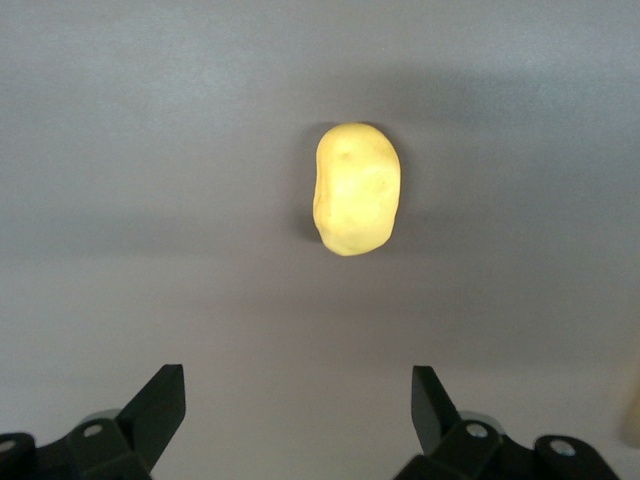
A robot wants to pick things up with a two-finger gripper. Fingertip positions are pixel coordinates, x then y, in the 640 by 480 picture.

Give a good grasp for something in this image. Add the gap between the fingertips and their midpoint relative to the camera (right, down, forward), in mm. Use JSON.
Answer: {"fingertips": [[301, 183], [409, 191]], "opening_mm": 77, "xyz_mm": [23, -40, 275]}

